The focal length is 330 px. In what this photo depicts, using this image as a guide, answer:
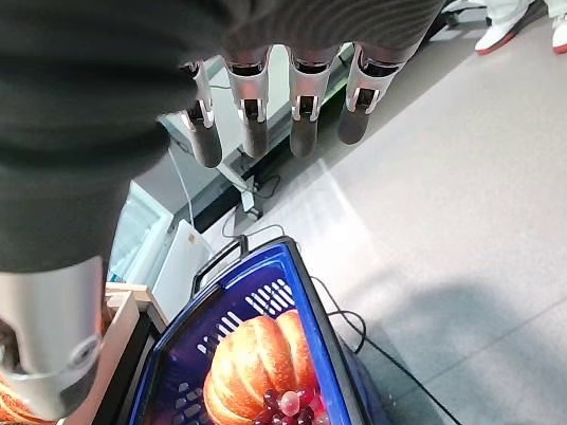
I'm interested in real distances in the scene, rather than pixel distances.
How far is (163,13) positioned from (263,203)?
1575mm

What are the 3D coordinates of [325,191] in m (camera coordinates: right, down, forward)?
(0.160, -0.079, 1.307)

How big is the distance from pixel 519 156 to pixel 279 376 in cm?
77.1

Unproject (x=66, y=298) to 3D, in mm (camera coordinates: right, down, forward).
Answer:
(-43, 17, 64)

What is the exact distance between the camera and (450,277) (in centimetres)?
70.2

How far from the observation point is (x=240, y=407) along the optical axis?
432mm

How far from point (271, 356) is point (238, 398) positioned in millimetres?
71

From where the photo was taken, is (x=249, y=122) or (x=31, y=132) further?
(x=249, y=122)

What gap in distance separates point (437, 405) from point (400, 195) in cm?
59.7

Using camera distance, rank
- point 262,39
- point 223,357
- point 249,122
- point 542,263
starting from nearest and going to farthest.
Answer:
point 262,39, point 249,122, point 223,357, point 542,263

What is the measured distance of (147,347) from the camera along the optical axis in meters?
0.545

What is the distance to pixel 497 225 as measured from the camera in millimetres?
723

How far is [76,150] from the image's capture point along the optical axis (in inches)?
2.13

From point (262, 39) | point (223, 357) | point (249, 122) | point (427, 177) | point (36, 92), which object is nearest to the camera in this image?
point (36, 92)

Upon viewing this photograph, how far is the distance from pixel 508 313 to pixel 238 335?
1.548ft

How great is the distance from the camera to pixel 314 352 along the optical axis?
11.86 inches

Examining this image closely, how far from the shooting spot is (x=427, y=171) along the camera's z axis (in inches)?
39.16

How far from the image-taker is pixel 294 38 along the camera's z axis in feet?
0.280

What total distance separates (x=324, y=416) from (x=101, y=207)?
370mm

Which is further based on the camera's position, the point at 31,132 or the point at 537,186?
the point at 537,186

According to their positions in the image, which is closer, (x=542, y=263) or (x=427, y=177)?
(x=542, y=263)

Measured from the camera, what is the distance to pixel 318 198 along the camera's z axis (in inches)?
51.38

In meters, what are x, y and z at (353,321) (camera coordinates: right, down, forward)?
(0.166, 0.259, 0.775)
